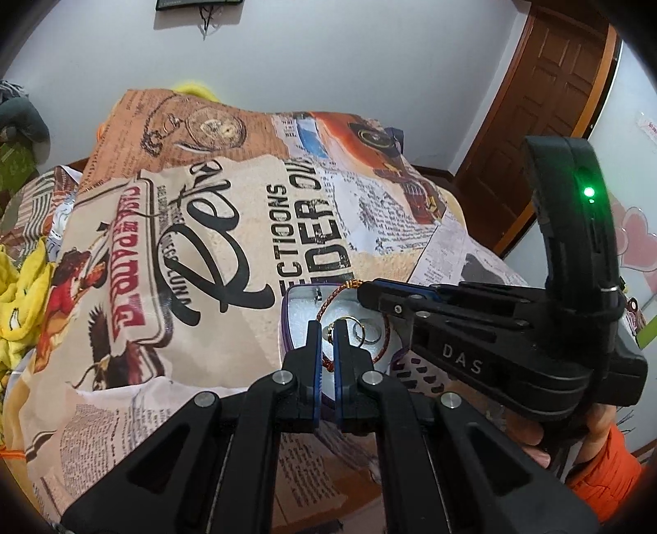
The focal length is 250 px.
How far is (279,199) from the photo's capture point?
0.267m

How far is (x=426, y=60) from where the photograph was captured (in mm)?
1112

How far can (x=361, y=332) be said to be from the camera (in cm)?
17.3

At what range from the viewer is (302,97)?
115.2 cm

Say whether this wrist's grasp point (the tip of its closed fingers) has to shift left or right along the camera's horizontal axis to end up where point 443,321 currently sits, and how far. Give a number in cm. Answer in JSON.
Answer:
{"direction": "right", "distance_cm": 5.0}

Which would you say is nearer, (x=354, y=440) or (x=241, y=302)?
(x=354, y=440)

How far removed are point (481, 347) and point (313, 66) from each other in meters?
1.420

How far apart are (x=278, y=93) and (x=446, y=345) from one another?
1.395m

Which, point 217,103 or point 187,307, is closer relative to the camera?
point 187,307

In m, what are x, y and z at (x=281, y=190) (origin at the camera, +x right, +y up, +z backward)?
(-0.054, 0.084, -0.274)

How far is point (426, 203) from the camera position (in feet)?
1.393

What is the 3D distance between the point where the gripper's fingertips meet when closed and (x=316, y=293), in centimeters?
6.5

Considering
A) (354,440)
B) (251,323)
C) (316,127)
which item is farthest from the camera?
(316,127)

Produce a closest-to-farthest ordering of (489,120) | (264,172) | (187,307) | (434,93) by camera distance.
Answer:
(187,307) < (264,172) < (434,93) < (489,120)

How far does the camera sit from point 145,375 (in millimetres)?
113

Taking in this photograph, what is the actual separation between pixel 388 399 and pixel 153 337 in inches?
6.02

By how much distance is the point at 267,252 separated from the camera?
0.752 ft

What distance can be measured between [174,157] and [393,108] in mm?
1512

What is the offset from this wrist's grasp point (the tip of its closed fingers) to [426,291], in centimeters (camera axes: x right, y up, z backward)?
(6.2, 1.8, -2.1)

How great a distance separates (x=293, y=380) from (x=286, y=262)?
0.161 metres

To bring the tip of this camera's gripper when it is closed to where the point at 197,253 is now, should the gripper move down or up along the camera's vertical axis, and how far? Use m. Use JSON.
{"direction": "up", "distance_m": 0.045}

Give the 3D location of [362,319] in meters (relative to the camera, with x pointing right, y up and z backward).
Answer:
(0.024, -0.039, -0.180)

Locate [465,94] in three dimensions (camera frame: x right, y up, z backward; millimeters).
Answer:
(1034, 1297, -1381)

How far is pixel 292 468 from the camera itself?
0.101 metres

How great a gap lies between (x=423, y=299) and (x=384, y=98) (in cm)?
160.2

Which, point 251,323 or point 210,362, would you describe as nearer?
point 210,362

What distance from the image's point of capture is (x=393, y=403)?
66mm
